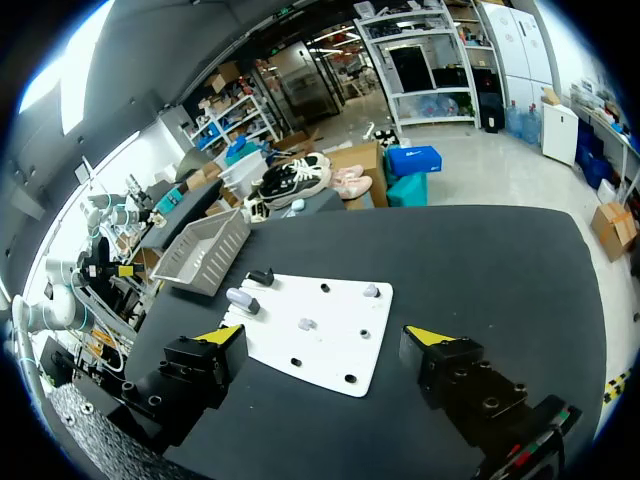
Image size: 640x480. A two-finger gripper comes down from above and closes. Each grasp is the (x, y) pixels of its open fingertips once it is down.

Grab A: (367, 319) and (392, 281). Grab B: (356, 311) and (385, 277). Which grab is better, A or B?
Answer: B

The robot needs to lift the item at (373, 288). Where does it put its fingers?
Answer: [[357, 299], [387, 288]]

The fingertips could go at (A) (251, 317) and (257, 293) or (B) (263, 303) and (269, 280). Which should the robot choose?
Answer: A

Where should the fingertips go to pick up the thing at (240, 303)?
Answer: [[241, 315], [251, 293]]

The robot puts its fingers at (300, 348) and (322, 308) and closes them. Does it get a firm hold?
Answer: Yes

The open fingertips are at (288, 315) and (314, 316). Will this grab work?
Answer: No

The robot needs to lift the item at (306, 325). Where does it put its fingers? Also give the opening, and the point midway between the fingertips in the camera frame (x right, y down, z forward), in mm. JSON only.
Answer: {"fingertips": [[300, 330], [322, 326]], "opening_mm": 34, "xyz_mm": [-19, 108, 279]}

